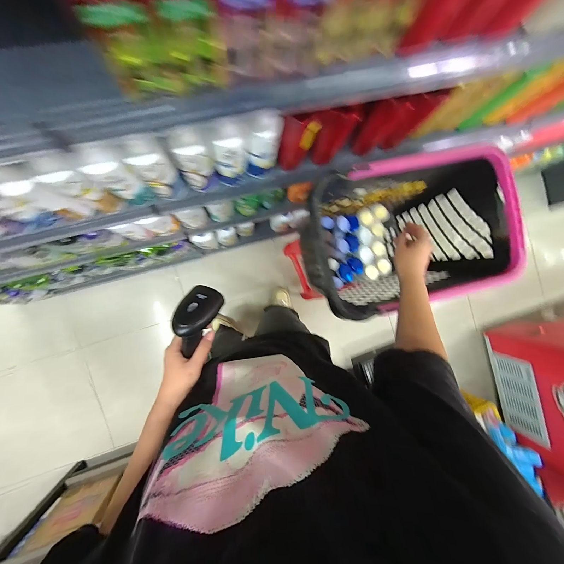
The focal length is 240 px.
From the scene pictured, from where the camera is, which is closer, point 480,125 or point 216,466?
point 216,466

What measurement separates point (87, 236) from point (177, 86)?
637 mm

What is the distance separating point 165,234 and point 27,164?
0.537 metres

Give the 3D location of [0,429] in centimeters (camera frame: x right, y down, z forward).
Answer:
(-159.3, 83.3, 134.2)

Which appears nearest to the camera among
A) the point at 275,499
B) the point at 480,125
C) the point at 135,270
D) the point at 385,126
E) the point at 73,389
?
the point at 275,499

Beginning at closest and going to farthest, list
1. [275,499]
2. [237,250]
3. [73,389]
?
[275,499] → [237,250] → [73,389]

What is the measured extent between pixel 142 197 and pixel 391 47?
0.552 meters

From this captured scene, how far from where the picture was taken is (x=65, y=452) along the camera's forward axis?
1.460 meters

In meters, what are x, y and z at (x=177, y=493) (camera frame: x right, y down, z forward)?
(-0.102, 0.206, 0.232)

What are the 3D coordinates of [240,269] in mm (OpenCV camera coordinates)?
(-255, -80, 1468)

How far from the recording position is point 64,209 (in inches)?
20.59

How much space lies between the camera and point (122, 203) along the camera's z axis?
587mm

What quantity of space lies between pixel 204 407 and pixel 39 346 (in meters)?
1.684

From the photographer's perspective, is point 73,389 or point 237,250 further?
point 73,389

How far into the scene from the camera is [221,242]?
46.77 inches

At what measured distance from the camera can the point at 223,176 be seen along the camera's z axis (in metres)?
0.605

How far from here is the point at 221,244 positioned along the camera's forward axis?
1.233 meters

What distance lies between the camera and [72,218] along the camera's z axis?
56.4 centimetres

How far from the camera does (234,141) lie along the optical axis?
49.2cm

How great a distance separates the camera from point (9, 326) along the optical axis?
1.281 meters

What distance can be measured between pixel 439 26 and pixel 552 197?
194.5 centimetres

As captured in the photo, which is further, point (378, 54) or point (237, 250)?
point (237, 250)

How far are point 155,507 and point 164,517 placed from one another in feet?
0.052
